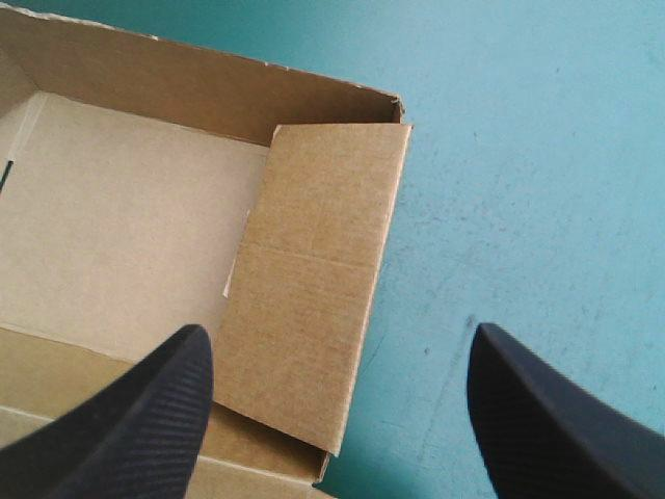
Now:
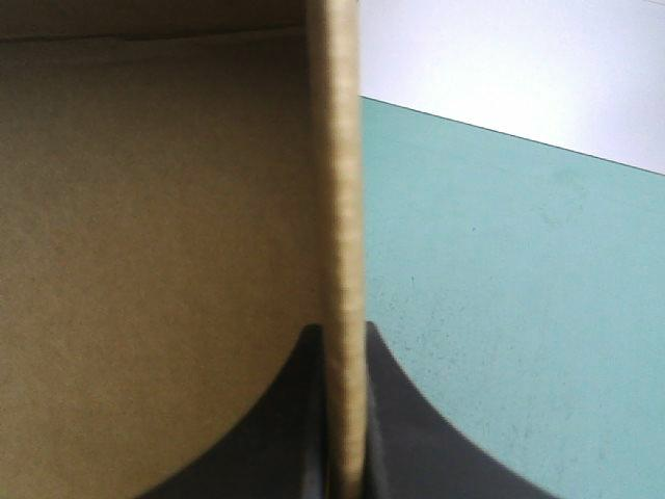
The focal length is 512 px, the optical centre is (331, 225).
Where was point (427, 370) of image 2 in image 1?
[486, 244]
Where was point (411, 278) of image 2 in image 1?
[474, 131]
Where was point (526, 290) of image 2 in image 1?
[618, 149]
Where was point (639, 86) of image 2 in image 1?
out of view
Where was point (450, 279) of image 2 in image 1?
[523, 133]
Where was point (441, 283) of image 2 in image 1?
[511, 138]
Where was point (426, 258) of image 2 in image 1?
[495, 106]
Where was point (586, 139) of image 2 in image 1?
out of view
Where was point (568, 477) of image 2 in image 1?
[640, 367]
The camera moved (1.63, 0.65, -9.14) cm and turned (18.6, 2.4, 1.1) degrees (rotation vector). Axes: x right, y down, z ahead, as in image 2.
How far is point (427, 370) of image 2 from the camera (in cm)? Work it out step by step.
Match in image 1: (486, 244)
Lens distortion: small
With the camera's turn undone = (486, 244) rotated by (-18.6, -2.4, -1.1) degrees = (474, 414)
Parallax in x = 474 − 427 = 47 px
Pixels from centre = 474 − 331 = 143 px
Depth = (focal length × move right − pixels from centre × move ahead) ÷ parallax = (512 × 1.63 − 143 × (-9.14)) ÷ 47 = (834.56 − (-1307.02)) ÷ 47 = 2141.58 ÷ 47 = 45.6 cm
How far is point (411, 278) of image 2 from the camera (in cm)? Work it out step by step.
Match in image 1: (474, 131)
Lens distortion: small
With the camera's turn undone = (474, 131) rotated by (-18.6, -2.4, -1.1) degrees = (450, 296)
Parallax in x = 450 − 411 = 39 px
Pixels from centre = 450 − 331 = 119 px
Depth = (focal length × move right − pixels from centre × move ahead) ÷ parallax = (512 × 1.63 − 119 × (-9.14)) ÷ 39 = (834.56 − (-1087.66)) ÷ 39 = 1922.22 ÷ 39 = 49.3 cm
